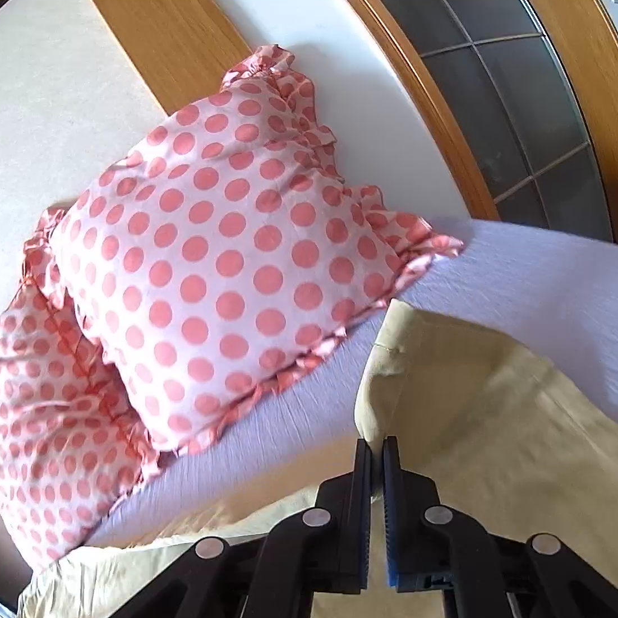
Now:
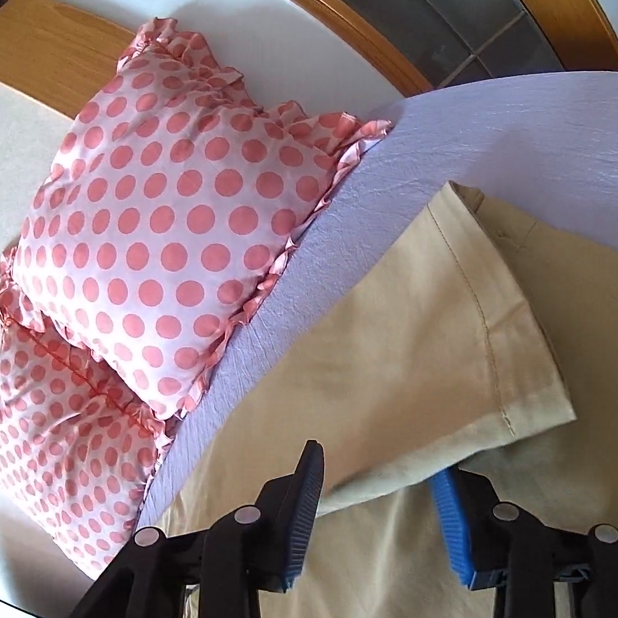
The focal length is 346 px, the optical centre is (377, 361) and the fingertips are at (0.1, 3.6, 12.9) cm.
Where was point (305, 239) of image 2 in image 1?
[358, 333]
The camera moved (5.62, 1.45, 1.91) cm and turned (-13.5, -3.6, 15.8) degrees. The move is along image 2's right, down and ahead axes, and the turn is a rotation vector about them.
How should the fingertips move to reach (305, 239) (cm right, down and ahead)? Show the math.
Same point in image 1: (358, 333)
Lens distortion: too large to triangulate
Depth by eye ≈ 33.1 cm
Right of the camera ≈ -7.3 cm
Down from the camera ≈ -12.4 cm
Offset = (right, down, depth) - fingertips = (-7.3, -12.4, 33.1) - (0.1, 3.6, 12.9) = (-7.4, -16.0, 20.2) cm
Between the fingers? no
